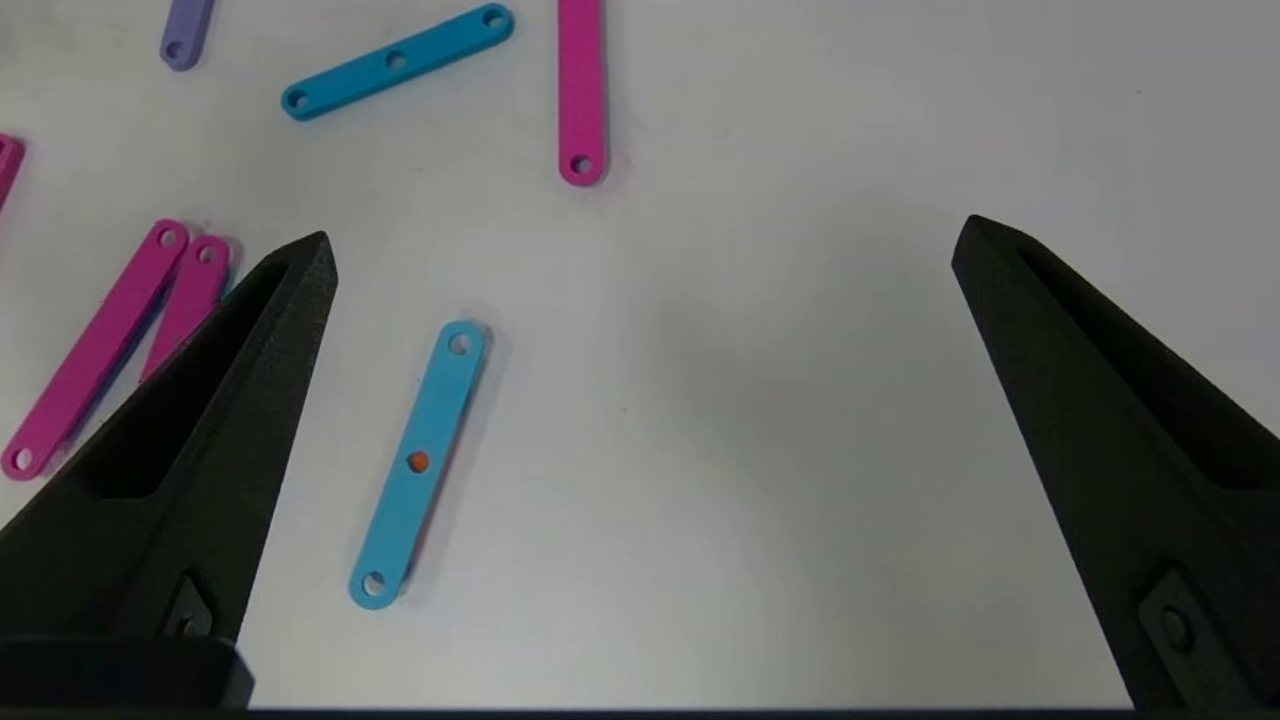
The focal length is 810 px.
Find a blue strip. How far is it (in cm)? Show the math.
Location: (382, 569)
Edge pixels: (368, 607), (470, 322)
Size in pixels = √((470 - 368)² + (607 - 322)²) = 303 px
Actual size ≈ 11.9 cm
Distance = focal length × actual size / size in pixels = 810 × 11.9 / 303 = 31.8 cm
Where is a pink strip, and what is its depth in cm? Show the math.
Location: (73, 389)
Edge pixels: (15, 478), (183, 225)
Size in pixels = √((183 - 15)² + (478 - 225)²) = 304 px
Actual size ≈ 12.9 cm
Distance = focal length × actual size / size in pixels = 810 × 12.9 / 304 = 34.4 cm
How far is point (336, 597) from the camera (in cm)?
32.9
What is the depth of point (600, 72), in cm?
36.9
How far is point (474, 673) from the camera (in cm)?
31.5
